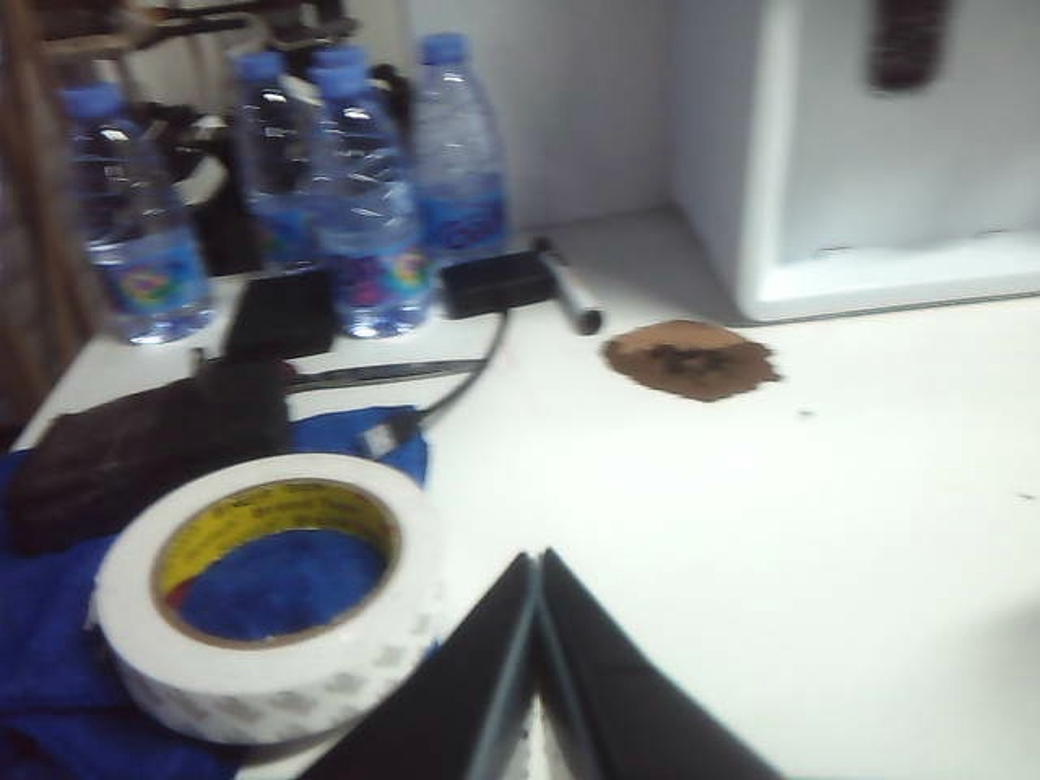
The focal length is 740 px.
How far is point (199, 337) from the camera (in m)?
0.50
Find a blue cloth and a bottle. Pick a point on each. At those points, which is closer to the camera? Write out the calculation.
Blue cloth: pixel (70, 722), depth ≈ 22.4 cm
Bottle: pixel (135, 228), depth ≈ 46.3 cm
Compare the depths: 22.4 < 46.3
Closer: blue cloth
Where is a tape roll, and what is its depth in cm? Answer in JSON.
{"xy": [286, 686], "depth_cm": 21.6}
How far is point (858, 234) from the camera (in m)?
0.44
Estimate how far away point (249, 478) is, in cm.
28.8
